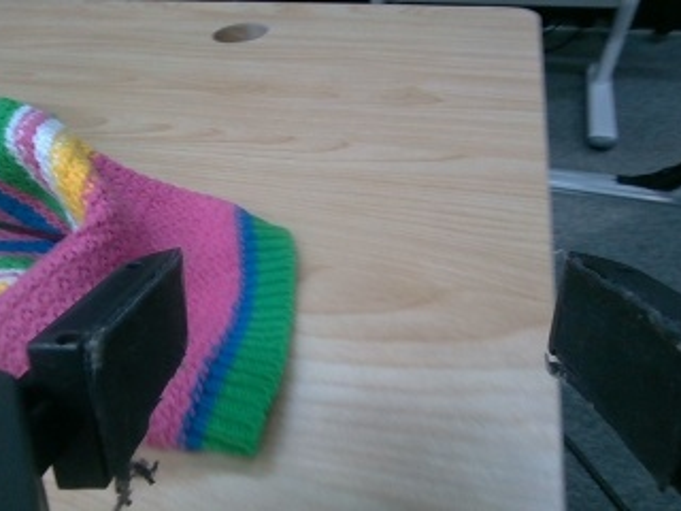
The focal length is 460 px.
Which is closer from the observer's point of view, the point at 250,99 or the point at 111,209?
the point at 111,209

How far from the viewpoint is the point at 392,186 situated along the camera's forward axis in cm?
24.1

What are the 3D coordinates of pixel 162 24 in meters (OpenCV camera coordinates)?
(-0.173, -0.225, 0.442)

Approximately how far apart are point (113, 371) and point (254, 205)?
0.564 ft

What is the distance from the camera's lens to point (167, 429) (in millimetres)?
141

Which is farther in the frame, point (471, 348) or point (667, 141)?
point (667, 141)

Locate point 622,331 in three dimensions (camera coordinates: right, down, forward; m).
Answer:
(0.045, 0.012, 0.076)

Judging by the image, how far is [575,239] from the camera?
110.2cm

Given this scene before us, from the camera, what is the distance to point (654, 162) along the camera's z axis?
1286 millimetres

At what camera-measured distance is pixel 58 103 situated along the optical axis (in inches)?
12.91

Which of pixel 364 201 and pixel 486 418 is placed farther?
pixel 364 201

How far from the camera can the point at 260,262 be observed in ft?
0.634

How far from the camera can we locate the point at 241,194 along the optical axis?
0.241 metres

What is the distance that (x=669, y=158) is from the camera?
1.299 metres

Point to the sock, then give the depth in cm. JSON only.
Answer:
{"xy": [73, 243], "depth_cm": 14.8}

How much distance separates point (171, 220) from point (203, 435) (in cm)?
10.0

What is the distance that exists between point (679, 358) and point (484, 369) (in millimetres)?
103

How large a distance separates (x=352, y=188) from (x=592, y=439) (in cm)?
75.7
